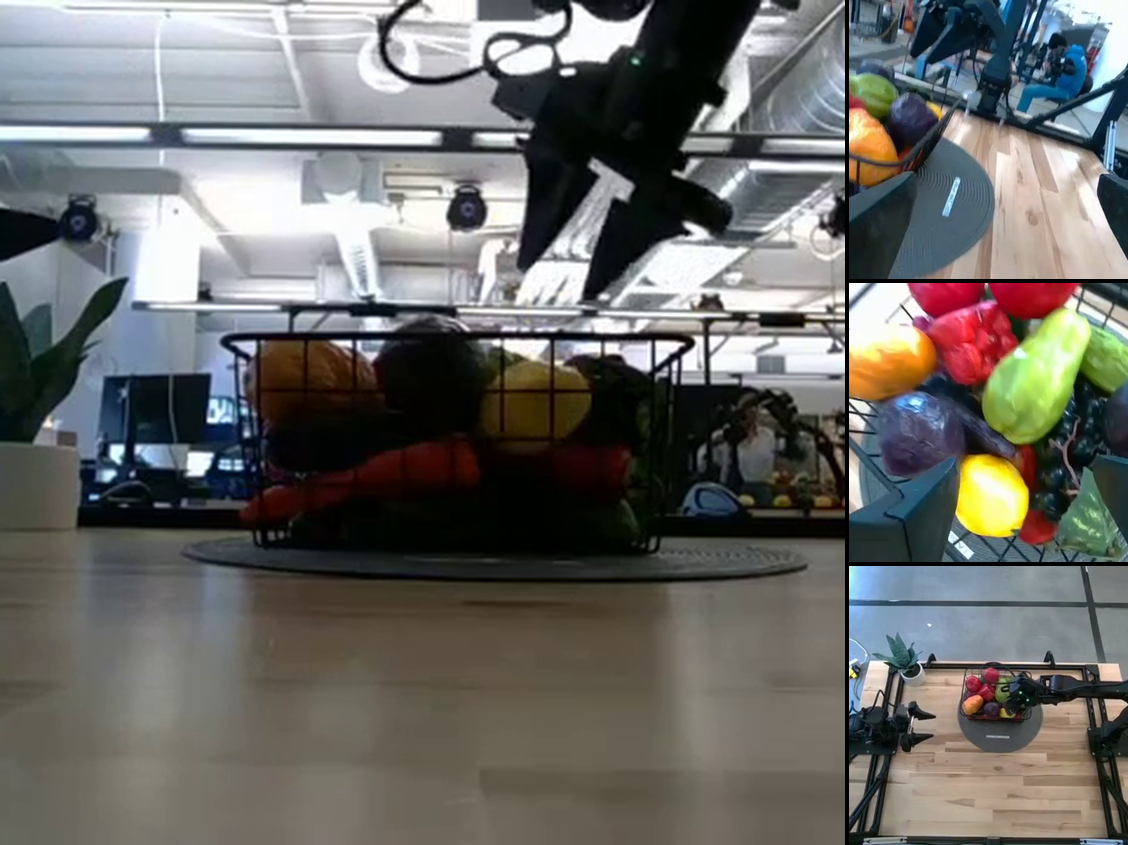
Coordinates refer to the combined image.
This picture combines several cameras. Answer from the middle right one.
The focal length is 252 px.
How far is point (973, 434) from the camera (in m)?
0.20
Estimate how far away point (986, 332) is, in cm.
19.6
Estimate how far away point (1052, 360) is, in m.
0.16
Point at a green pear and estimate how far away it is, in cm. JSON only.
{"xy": [1035, 381], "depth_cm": 15.9}
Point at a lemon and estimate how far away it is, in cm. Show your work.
Pixel: (988, 496)
Edge pixels: (989, 535), (997, 458)
Size in the image = √((997 - 989)² + (535 - 458)²) = 77 px
Physical size ≈ 5.4 cm
Depth = focal length · physical size / size in the image = 252 · 5.4 / 77 = 17.7 cm
